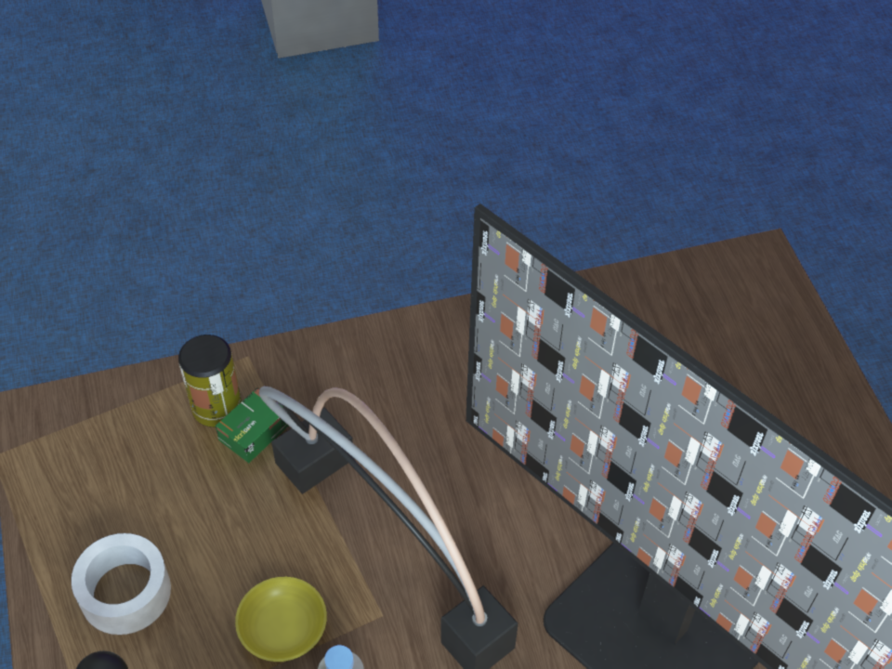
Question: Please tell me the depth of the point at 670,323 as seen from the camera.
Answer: 6.0 ft

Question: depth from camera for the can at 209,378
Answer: 5.3 ft

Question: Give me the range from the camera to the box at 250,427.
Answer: 5.5 ft

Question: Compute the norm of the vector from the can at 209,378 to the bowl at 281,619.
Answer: 1.0 ft

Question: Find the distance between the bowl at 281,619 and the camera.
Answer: 5.1 ft

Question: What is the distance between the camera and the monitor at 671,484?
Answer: 4.2 ft

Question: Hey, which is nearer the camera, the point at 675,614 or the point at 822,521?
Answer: The point at 822,521

